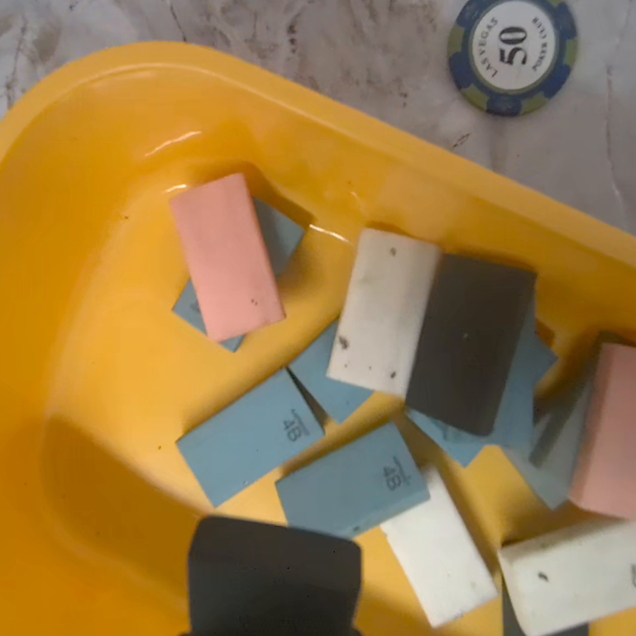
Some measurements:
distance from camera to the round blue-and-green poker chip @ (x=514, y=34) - 18 cm
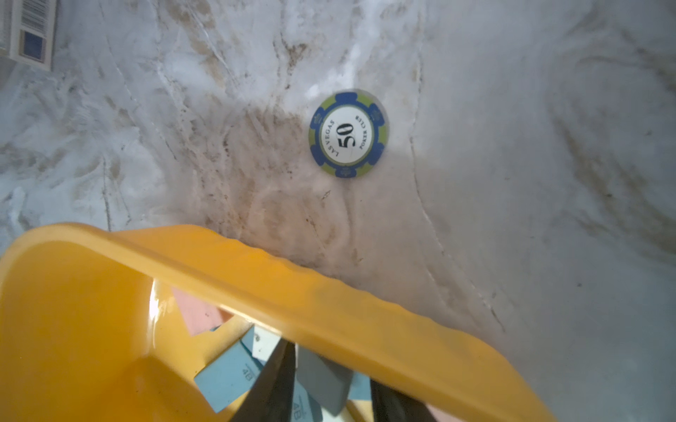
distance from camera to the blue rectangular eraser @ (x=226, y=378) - 14 cm
